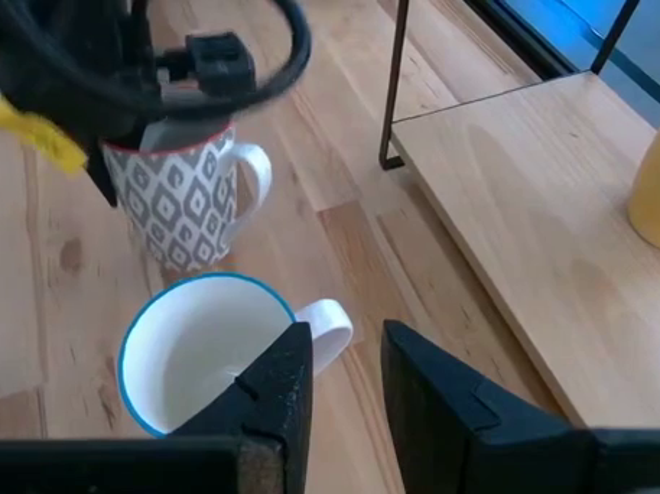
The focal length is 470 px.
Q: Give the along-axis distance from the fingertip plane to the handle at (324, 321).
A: Looks like 11.3 cm.
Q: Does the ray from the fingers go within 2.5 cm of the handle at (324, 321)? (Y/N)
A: N.
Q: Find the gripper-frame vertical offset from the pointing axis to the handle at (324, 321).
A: Move the gripper 5.5 cm down.
